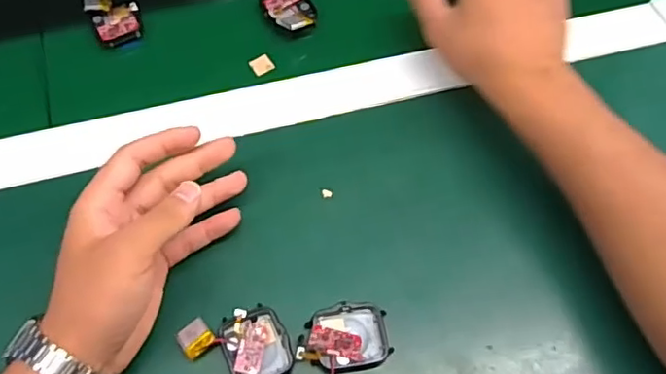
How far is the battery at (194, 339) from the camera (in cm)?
36.1
